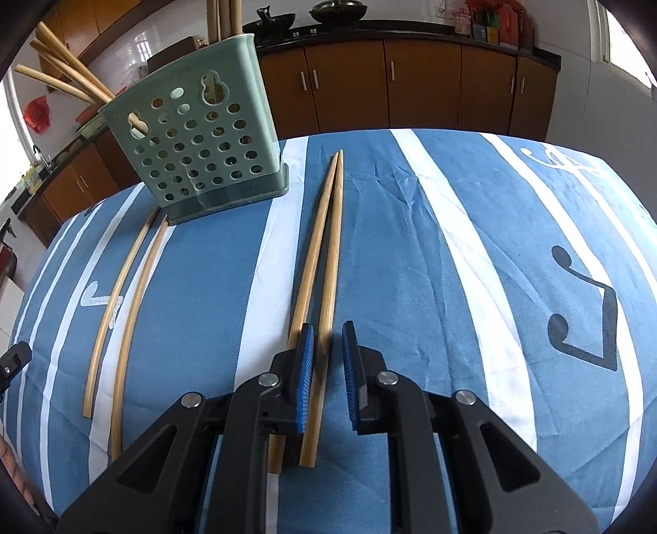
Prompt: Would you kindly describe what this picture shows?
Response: A gripper is held over a table with a blue and white striped cloth, on which wooden chopsticks and a green perforated holder can be seen in a kitchen.

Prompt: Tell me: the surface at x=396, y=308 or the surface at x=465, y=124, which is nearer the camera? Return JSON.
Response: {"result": "surface at x=396, y=308"}

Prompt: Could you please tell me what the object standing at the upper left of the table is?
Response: It is a pale green perforated utensil holder with sticks in it.

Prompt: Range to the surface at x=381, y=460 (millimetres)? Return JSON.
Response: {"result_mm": 89}

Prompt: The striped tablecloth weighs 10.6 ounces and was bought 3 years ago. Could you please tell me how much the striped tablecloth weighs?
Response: The striped tablecloth weighs 10.6 ounces.

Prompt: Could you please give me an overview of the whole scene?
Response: The view is a wide-angle look across a kitchen, with brown cabinets and a dark countertop in the background. In front is a table covered in a blue cloth with white stripes and music note designs, holding two pairs of wooden chopsticks and a green holder. The dark jaws of a gripper with blue tips reach in from the bottom.

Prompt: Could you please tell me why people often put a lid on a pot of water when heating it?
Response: A lid keeps heat in, so the water boils sooner.

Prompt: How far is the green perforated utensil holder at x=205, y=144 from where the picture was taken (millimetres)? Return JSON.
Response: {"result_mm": 165}

